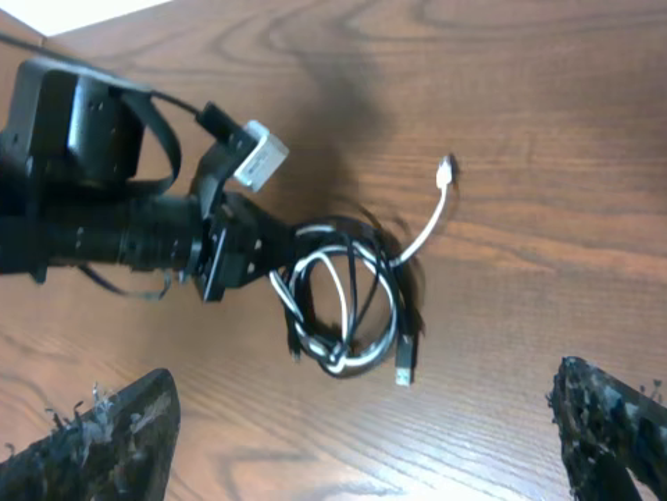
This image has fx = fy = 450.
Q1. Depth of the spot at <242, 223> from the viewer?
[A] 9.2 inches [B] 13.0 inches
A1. [B]

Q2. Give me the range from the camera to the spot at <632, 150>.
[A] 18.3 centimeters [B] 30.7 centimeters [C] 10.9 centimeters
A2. [B]

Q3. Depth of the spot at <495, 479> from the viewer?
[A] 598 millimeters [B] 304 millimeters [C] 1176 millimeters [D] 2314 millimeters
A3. [B]

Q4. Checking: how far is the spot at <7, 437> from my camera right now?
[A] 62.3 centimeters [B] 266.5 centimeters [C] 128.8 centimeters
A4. [A]

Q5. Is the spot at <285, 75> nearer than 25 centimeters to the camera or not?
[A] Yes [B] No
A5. [B]

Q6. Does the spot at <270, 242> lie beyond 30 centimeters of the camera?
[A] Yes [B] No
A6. [A]

